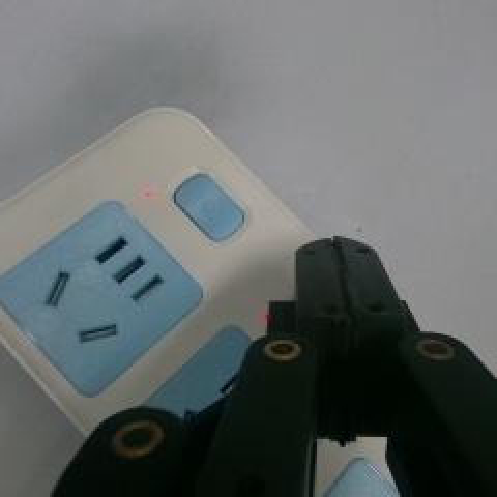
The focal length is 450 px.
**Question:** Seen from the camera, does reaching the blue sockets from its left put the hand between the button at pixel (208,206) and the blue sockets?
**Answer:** no

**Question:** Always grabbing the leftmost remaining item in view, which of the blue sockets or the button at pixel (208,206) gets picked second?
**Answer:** the button

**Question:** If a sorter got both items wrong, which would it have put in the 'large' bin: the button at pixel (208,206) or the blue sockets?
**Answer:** the button

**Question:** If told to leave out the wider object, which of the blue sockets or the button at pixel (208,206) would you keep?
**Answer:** the button

